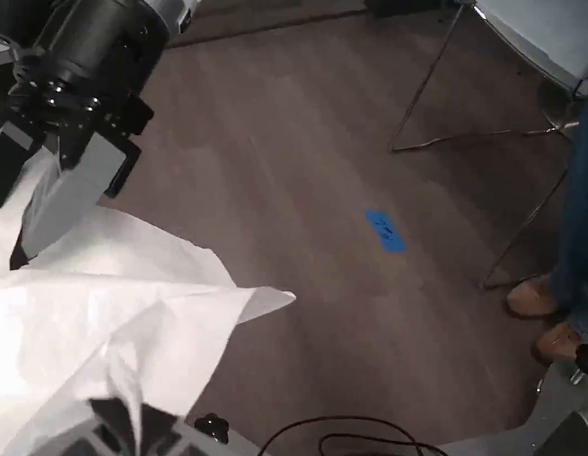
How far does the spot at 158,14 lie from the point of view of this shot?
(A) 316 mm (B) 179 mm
A
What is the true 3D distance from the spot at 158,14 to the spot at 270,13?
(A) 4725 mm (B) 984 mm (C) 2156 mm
C
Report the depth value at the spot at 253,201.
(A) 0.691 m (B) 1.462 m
B
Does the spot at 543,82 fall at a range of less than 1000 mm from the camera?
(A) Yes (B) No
B
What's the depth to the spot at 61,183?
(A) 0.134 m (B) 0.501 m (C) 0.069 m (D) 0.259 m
D
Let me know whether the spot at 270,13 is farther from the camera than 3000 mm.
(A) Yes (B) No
B
